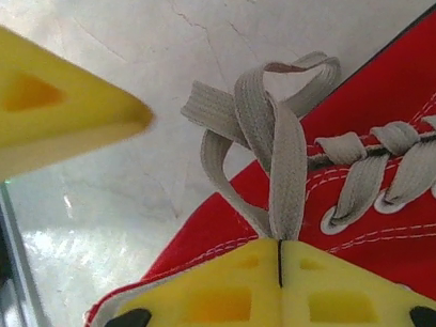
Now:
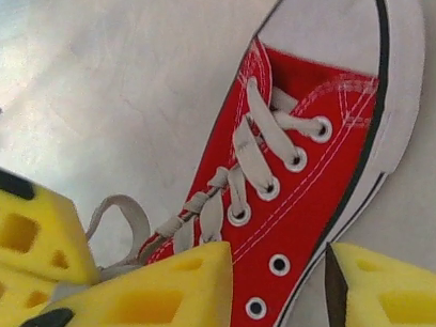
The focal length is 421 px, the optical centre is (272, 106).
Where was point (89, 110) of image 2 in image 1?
[131, 28]
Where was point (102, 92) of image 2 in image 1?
[147, 5]
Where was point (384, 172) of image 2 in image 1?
out of view
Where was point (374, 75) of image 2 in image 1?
out of view
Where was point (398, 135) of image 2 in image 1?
out of view
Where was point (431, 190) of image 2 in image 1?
out of view
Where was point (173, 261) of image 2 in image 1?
on the gripper
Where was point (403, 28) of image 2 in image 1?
out of view
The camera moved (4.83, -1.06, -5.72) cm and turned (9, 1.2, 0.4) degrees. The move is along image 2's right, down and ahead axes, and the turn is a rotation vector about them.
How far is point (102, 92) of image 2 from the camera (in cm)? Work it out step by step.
Match in image 1: (147, 5)
Lens distortion: small
With the camera's turn undone = (147, 5) rotated by (-9, -1.2, -0.4) degrees = (140, 73)
Shift in x = 140 - 102 = 38 px
Pixels from centre = 140 - 272 = -132 px
Depth = (focal length * move right - pixels from centre * move ahead) / shift = (421 * 4.83 - (-132) * (-5.72)) / 38 = (2033.43 - 755.04) / 38 = 1278.39 / 38 = 33.6 cm
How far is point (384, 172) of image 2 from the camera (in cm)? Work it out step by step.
Match in image 1: out of view, so can't triangulate
Depth by eye ≈ 17.1 cm
